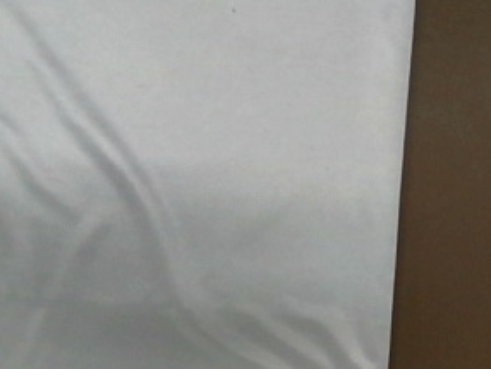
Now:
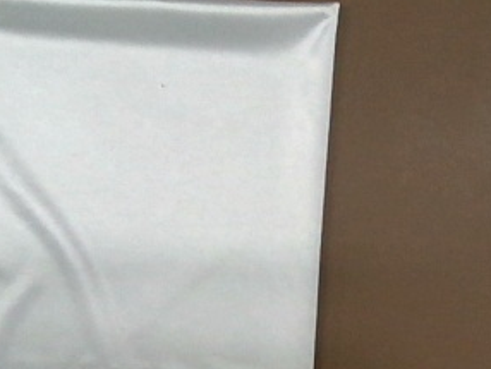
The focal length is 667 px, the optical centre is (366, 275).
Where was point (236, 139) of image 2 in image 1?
[312, 68]
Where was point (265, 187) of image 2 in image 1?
[343, 120]
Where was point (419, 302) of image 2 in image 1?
out of view
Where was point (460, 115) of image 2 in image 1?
out of view
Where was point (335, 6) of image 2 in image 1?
out of view
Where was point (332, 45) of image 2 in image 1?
out of view
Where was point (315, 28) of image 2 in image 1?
out of view
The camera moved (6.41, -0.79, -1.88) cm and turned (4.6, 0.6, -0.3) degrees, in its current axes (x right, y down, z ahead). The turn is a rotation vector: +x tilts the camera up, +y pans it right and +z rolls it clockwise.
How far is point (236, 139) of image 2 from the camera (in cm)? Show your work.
Same point in image 1: (312, 68)
Lens distortion: small
Corrected for the turn = (312, 68) rotated by (-4.6, -0.6, 0.3) degrees = (307, 125)
Shift in x = 307 - 236 = 71 px
Pixels from centre = 307 - 366 = -59 px
Depth = (focal length * move right - pixels from centre * move ahead) / shift = (667 * 6.41 - (-59) * (-1.88)) / 71 = (4275.47 - 110.92) / 71 = 4164.55 / 71 = 58.7 cm
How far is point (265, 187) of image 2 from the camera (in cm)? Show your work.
Same point in image 1: (343, 120)
Lens distortion: small
Corrected for the turn = (343, 120) rotated by (-4.6, -0.6, 0.3) degrees = (337, 175)
Shift in x = 337 - 265 = 72 px
Pixels from centre = 337 - 366 = -29 px
Depth = (focal length * move right - pixels from centre * move ahead) / shift = (667 * 6.41 - (-29) * (-1.88)) / 72 = (4275.47 - 54.52) / 72 = 4220.95 / 72 = 58.6 cm
